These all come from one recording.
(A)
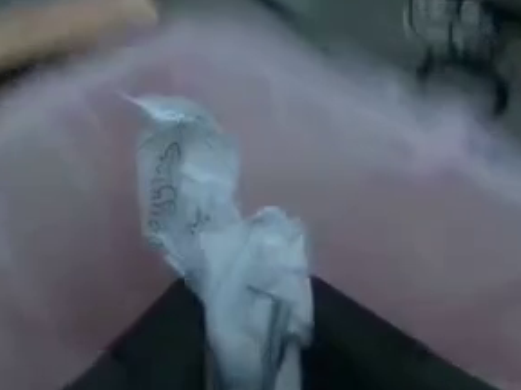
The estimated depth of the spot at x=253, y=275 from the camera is 89 millimeters.
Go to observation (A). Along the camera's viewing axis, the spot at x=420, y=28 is 2225 millimeters out.
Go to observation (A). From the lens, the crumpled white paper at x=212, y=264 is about 90 millimeters away.
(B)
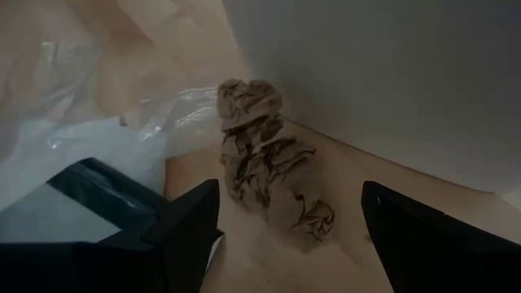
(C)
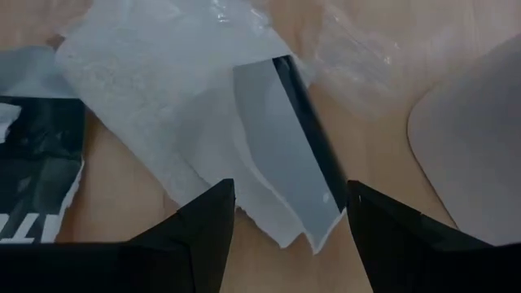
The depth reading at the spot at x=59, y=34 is 155 millimeters.
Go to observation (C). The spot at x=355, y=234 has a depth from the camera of 94 millimeters.
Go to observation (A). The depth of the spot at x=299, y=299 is 92 millimeters.
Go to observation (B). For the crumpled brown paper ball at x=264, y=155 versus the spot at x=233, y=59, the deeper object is the spot at x=233, y=59.
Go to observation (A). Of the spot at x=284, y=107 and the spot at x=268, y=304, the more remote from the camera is the spot at x=284, y=107.
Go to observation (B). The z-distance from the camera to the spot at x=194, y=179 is 192 millimeters.
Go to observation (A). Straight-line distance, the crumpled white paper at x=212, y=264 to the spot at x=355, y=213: 116 millimeters.
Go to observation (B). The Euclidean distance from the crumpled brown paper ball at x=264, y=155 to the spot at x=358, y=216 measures 72 millimeters.
